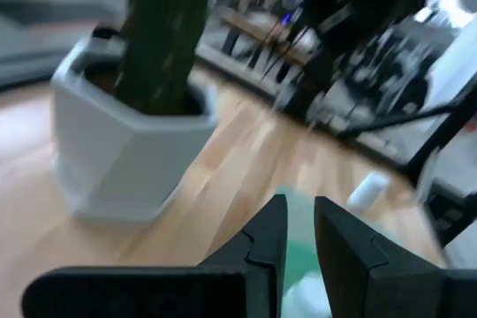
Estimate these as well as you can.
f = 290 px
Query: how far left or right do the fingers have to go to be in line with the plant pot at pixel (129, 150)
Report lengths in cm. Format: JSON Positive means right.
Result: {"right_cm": -12.9}
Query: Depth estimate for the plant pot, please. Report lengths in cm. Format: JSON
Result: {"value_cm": 22.7}
